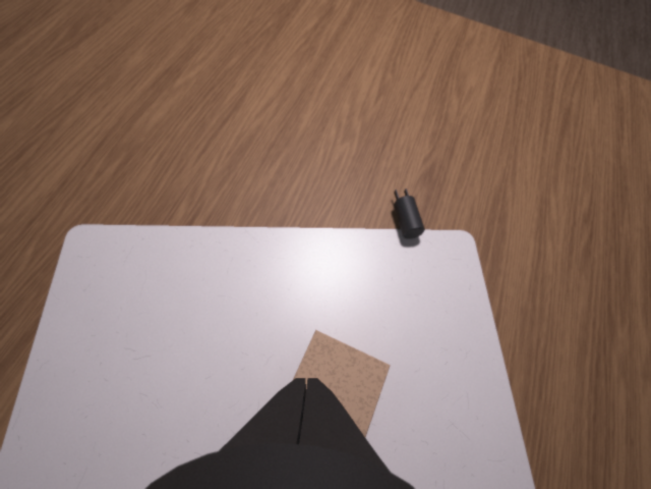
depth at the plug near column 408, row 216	40 cm
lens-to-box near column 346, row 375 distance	29 cm
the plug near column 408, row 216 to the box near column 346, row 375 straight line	19 cm
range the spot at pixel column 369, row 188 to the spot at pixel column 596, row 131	37 cm
